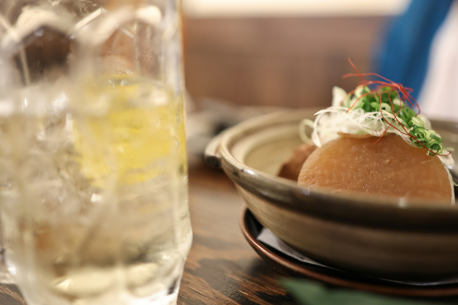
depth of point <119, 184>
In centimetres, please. 16.2cm
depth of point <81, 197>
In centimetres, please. 16.3cm
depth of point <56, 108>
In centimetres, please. 15.8cm
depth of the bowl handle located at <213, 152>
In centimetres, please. 22.1cm
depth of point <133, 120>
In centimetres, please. 16.2cm
